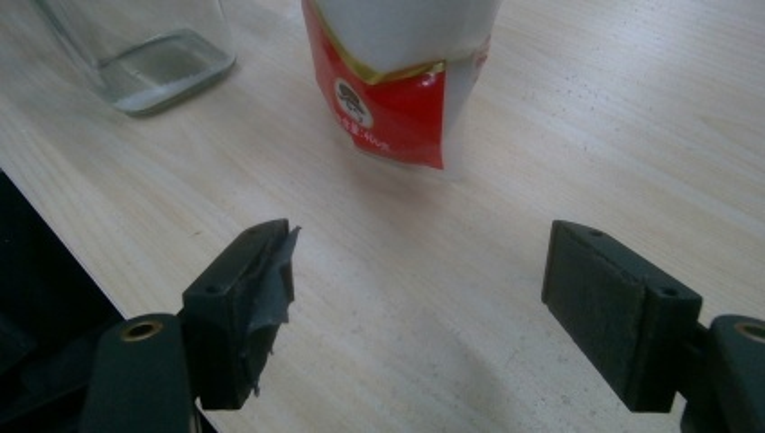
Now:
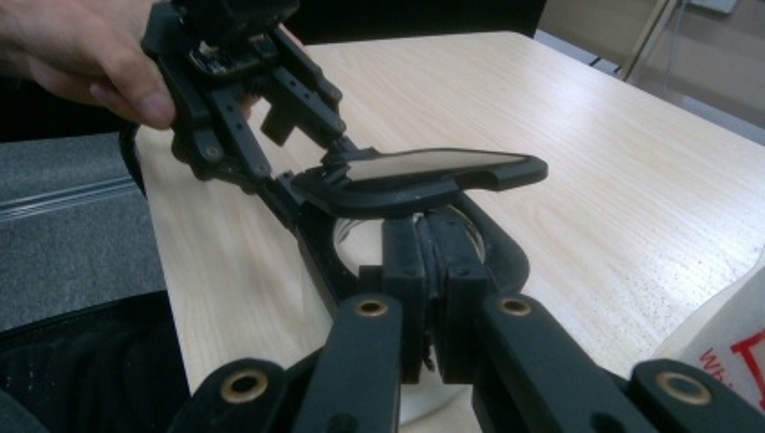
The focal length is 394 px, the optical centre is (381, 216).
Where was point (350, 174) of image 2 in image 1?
moved
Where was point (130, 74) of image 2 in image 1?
out of view
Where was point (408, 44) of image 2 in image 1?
out of view
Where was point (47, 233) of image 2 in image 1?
out of view
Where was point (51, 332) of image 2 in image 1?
out of view
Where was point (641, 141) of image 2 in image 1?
out of view
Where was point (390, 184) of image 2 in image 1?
moved
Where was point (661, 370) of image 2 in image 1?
on the gripper
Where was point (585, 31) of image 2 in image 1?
out of view
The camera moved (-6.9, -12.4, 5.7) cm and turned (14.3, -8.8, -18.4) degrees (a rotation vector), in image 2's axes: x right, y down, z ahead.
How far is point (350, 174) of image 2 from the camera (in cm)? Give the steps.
Same point in image 1: it moved, so can't triangulate
Depth by eye ≈ 16.1 cm
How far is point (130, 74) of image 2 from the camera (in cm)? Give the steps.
Same point in image 1: out of view, so can't triangulate
Depth by eye ≈ 16.4 cm
